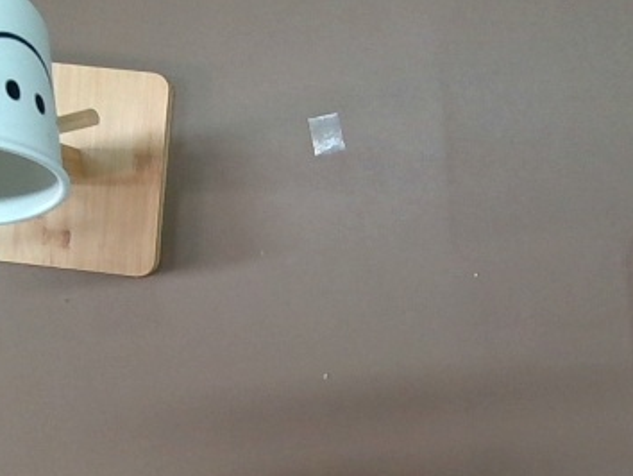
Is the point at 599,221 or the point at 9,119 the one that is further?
the point at 599,221

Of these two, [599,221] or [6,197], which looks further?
[599,221]

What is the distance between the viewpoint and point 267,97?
1.839ft

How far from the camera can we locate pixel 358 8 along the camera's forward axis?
555 mm

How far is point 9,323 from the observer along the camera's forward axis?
0.579m

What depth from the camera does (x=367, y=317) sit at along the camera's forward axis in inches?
21.67

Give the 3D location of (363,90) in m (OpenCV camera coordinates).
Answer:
(0.037, -0.113, 0.553)

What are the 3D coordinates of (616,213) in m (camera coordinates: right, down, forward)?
(0.234, -0.019, 0.533)

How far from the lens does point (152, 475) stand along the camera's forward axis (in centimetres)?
56.6

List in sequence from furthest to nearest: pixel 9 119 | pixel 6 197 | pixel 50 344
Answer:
pixel 50 344 → pixel 6 197 → pixel 9 119

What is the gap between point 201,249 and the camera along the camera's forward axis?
0.564 m

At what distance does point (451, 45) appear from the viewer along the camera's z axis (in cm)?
54.7

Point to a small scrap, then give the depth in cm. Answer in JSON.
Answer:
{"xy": [328, 138], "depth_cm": 55.6}

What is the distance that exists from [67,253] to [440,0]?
1.156 ft

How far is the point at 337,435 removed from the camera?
55.1 cm

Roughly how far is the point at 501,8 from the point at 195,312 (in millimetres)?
336

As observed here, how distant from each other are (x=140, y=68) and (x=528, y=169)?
1.031ft

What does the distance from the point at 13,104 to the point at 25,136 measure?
0.014 meters
